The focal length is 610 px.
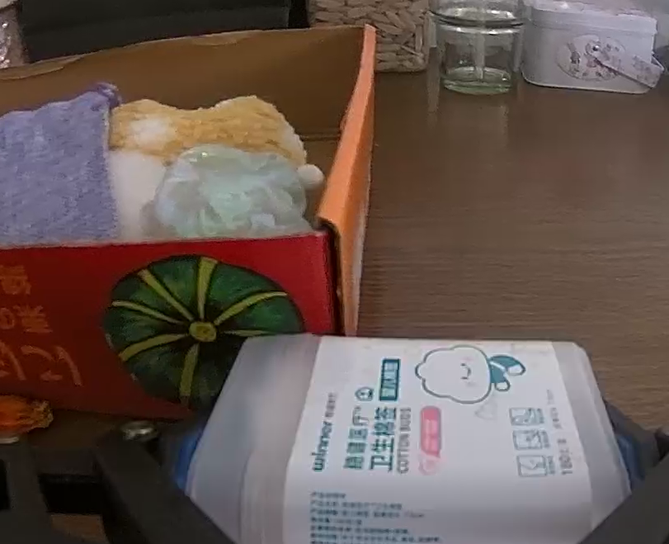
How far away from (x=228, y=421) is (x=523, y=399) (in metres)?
0.052

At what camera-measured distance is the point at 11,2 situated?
49.3 centimetres

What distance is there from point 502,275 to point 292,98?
0.181 metres

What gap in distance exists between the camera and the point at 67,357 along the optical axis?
17.9 centimetres

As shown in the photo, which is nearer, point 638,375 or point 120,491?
point 120,491

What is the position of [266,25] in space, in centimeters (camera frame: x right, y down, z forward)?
(-5.9, -19.7, 46.5)

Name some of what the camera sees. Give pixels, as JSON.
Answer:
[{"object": "clear cotton swab box", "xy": [431, 440]}, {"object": "glass", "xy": [478, 28]}]

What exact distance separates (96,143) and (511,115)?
0.278m

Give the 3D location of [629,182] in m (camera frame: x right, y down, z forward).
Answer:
(0.164, -0.050, 0.311)

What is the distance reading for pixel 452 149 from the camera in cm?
35.7

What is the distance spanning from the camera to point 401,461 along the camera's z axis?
0.093m

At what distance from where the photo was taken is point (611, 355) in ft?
0.665

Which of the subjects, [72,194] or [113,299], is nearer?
[113,299]

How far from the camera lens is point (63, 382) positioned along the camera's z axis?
0.614 ft

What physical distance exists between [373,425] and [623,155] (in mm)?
307

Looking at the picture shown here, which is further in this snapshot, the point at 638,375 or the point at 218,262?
the point at 638,375

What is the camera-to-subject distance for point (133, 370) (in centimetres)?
17.9

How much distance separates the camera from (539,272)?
24.9 cm
